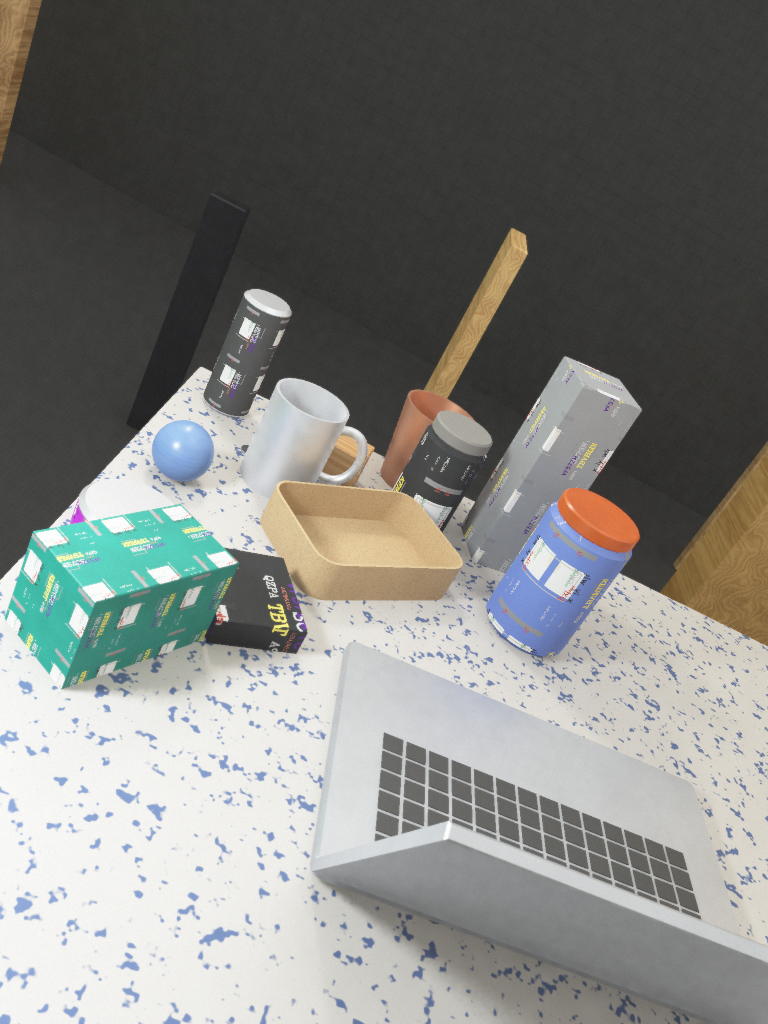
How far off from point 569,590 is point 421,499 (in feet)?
0.626

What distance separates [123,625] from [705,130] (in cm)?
360.9

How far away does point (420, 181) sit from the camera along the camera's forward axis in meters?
3.848

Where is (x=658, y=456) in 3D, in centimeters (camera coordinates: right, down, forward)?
(122.9, -24.9, 409.2)

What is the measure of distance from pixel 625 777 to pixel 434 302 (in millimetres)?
3465

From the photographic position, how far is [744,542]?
2124mm

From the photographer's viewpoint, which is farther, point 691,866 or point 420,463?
point 420,463

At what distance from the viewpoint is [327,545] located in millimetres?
874

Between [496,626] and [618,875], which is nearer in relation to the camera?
[618,875]

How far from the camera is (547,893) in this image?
0.413 m

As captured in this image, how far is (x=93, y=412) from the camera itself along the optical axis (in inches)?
99.89

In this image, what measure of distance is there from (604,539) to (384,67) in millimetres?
3420

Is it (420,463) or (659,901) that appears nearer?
(659,901)

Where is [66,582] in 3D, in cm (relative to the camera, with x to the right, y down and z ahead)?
(-19.9, 4.4, 57.2)

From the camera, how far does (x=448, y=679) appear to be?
793 mm

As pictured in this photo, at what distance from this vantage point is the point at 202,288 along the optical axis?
2.354 meters

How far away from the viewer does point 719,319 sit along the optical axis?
3.800 meters
